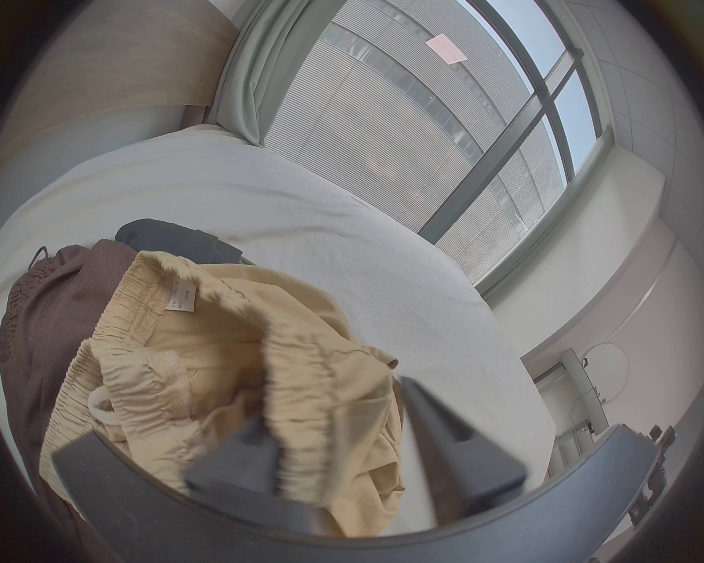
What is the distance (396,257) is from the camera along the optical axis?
652 millimetres

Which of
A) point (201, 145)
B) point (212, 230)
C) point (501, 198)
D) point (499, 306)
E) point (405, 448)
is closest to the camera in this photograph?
point (405, 448)

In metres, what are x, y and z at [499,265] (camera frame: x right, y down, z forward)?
(1.506, -0.168, 1.625)

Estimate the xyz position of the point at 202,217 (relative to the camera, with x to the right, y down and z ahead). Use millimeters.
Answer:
(-240, -104, 251)

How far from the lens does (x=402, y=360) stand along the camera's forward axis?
30.5 centimetres

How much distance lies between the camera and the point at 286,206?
1.454 ft

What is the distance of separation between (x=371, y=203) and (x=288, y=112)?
29.23 inches

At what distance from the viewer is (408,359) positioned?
317 millimetres

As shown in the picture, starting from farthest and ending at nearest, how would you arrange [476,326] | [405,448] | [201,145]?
[476,326], [201,145], [405,448]

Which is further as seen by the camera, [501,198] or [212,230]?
[501,198]

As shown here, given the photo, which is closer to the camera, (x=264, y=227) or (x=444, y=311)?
(x=264, y=227)

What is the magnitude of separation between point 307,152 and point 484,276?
198.0cm

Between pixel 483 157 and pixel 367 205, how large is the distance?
0.994 metres

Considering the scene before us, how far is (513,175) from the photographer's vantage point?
1.078m

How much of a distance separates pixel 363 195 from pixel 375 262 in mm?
818

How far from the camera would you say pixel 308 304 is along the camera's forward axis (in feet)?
0.398

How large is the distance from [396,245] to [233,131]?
899 millimetres

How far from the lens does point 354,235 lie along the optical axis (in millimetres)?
569

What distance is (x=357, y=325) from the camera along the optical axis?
0.304 meters

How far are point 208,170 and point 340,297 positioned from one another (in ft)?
1.435

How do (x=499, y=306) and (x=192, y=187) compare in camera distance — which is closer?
(x=192, y=187)

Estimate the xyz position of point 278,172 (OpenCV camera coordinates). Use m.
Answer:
(-0.260, -0.390, 0.595)

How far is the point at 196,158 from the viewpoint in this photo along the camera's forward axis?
35.4 cm
